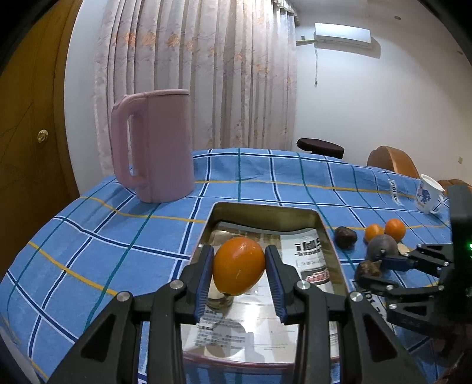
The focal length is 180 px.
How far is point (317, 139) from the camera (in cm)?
220.6
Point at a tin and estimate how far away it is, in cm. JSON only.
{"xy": [267, 210], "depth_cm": 24.9}
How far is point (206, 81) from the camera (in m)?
1.021
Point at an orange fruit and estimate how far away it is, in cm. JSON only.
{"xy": [238, 266], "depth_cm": 10.2}
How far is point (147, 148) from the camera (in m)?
0.283
